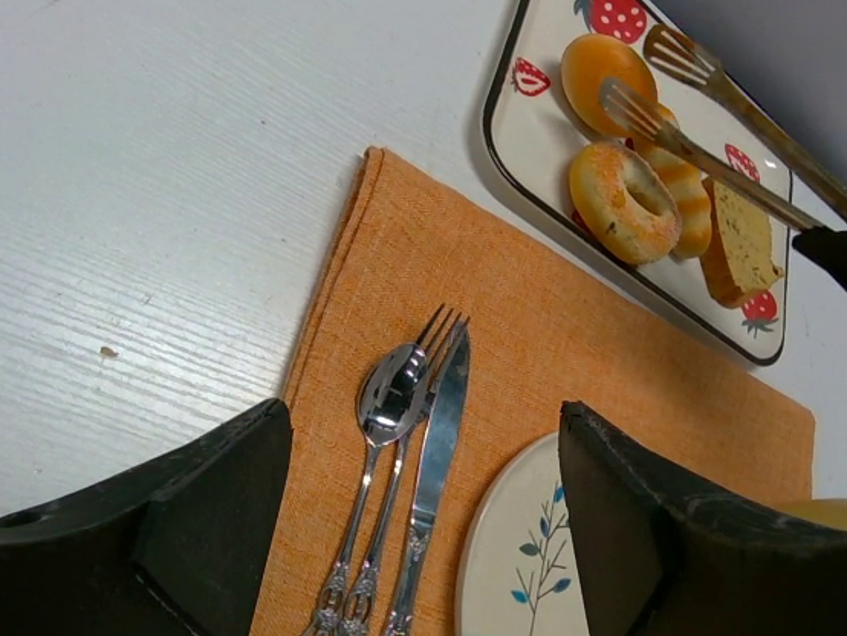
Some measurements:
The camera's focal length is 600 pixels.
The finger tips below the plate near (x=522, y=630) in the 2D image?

No.

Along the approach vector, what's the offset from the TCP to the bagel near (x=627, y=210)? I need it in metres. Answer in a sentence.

The remaining forward travel before the fingers are even with the bagel near (x=627, y=210) is 0.251 m.

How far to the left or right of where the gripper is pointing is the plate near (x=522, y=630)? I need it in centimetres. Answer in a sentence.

The arm's lateral step to align the jaws with the plate near (x=522, y=630) is 4.9 cm right.

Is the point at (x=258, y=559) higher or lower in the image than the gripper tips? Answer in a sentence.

The point at (x=258, y=559) is lower in the image.

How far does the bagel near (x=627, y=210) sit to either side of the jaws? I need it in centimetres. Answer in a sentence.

The left-right offset of the bagel near (x=627, y=210) with respect to the end effector is 12.9 cm right.

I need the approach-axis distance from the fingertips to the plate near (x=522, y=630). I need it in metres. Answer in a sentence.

To be level with the plate near (x=522, y=630), the gripper must still advance 0.006 m.

